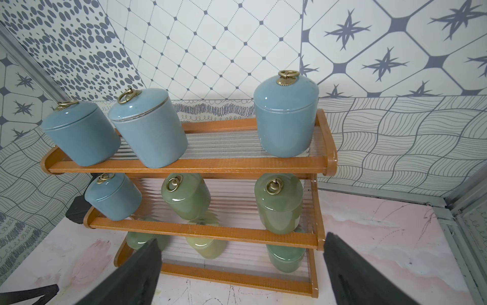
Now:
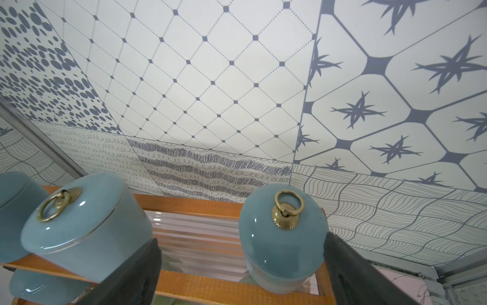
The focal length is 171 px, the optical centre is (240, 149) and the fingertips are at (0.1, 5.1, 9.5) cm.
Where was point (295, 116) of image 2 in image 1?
[295, 47]
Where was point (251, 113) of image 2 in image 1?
[259, 53]
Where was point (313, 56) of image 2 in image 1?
out of view
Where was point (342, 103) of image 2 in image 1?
[333, 25]
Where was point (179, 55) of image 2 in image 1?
[198, 7]
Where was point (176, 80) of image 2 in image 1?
[196, 33]
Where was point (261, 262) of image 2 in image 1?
[270, 106]
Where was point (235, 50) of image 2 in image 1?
out of view
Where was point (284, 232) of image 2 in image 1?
[285, 87]
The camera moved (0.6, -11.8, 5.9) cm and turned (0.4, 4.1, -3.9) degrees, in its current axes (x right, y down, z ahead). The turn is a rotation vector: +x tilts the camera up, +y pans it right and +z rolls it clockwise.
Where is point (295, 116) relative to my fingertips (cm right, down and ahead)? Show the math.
Match in image 1: (295, 47)
Lens distortion: small, but non-square pixels can throw off triangulation
Depth ~ 26.1 cm
Right of the camera ~ 8.3 cm
Down from the camera ~ -4.7 cm
Offset = (right, down, depth) - fingertips = (8.3, -4.7, 26.1) - (0.1, 5.1, 9.5) = (8.2, -9.8, 16.6) cm
Is that point where the fingertips would close? no
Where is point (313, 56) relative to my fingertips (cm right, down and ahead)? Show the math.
Match in image 1: out of view, so can't triangulate
Depth ~ 20.3 cm
Right of the camera ~ 8.7 cm
Down from the camera ~ -10.3 cm
Offset = (right, down, depth) - fingertips = (8.7, -10.3, 20.3) - (0.1, 5.1, 9.5) = (8.6, -15.4, 10.8) cm
Is that point where the fingertips would close? no
